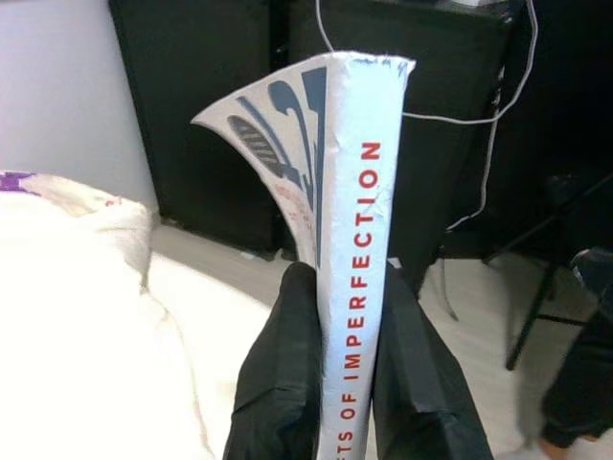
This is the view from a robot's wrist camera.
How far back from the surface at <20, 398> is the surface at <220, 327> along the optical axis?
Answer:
About 17.4 cm further away.
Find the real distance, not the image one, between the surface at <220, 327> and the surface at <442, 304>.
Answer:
Roughly 86.5 cm.
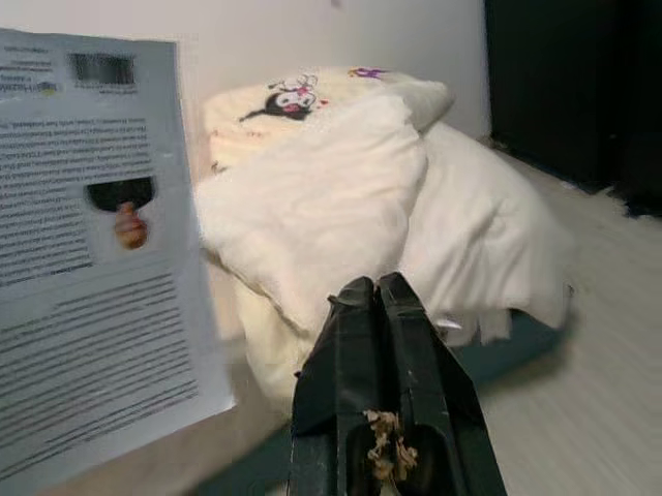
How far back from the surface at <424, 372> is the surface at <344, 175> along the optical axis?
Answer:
About 63.2 cm further away.
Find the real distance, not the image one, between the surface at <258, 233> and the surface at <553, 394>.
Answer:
Roughly 68.0 cm.
